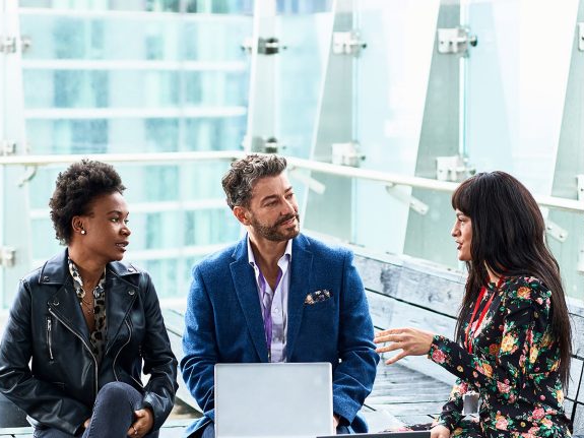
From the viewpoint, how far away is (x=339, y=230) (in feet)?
20.9

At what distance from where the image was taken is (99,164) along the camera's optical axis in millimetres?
3342

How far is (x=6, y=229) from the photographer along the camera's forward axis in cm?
690

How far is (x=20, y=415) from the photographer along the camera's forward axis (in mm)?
4607

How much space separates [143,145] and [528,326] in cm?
480

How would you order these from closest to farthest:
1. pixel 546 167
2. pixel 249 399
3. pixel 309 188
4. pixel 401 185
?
pixel 249 399 < pixel 546 167 < pixel 401 185 < pixel 309 188

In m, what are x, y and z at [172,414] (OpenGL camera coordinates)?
(-0.52, -0.84, -5.42)

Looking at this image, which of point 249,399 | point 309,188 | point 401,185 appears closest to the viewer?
point 249,399

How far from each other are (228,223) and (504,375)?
4900 millimetres

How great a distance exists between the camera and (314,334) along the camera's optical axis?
331 cm

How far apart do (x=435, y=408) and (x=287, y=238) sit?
1250 mm

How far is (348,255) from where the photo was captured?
3374 mm

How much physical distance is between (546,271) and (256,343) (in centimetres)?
80

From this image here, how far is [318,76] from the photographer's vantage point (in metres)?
6.75

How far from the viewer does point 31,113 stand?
23.1 feet

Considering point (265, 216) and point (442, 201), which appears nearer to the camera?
point (265, 216)

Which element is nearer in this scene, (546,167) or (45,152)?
(546,167)

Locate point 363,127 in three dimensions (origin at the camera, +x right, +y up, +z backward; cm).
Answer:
(35, 45, -621)

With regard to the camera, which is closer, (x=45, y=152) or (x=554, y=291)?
(x=554, y=291)

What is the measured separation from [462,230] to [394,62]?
2.94 metres

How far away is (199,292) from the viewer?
335 centimetres

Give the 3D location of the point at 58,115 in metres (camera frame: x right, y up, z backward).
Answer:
(-1.33, 0.59, -7.13)

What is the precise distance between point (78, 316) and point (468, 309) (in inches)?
39.3
